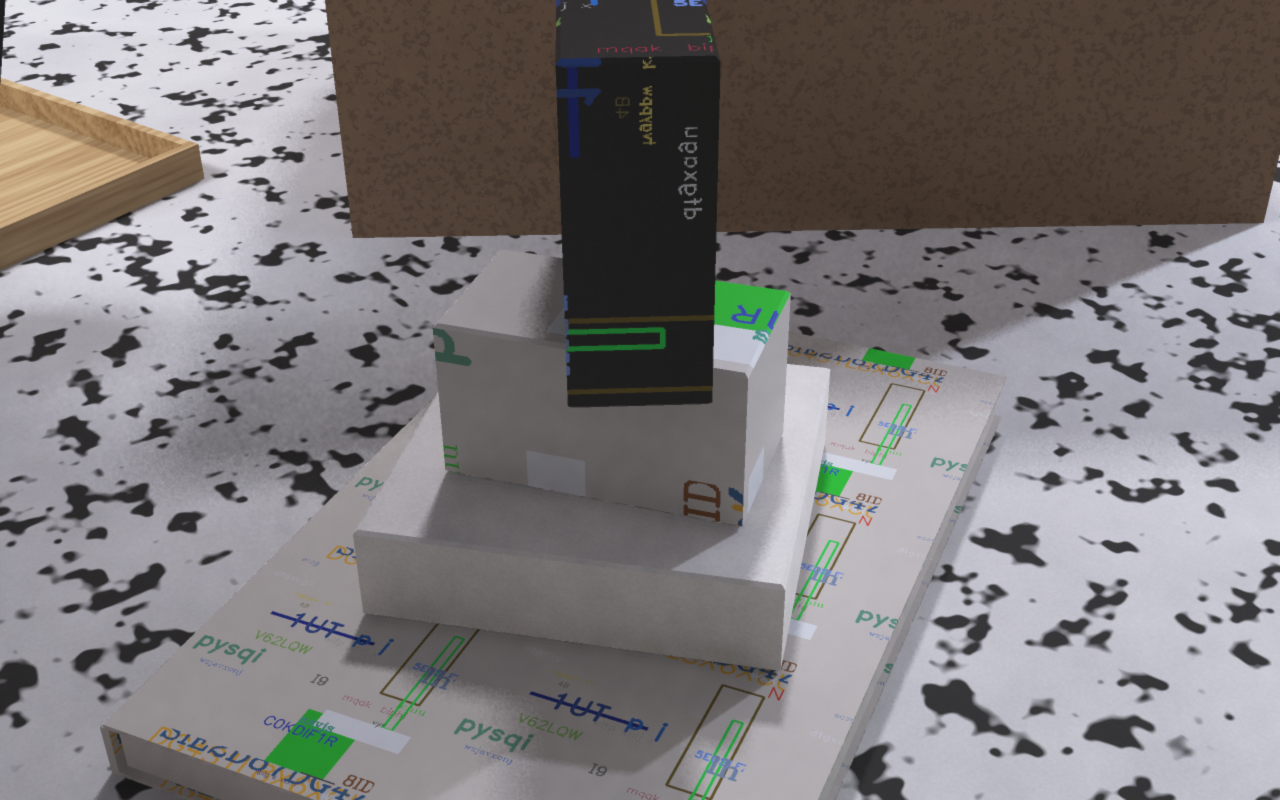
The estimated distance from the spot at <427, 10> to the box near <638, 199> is 22.8 cm.
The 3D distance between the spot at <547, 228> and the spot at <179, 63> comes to 22.7 cm.
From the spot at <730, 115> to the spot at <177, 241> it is 18.4 cm.
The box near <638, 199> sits 26.0 cm from the camera.
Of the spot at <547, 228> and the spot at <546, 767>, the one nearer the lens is the spot at <546, 767>.
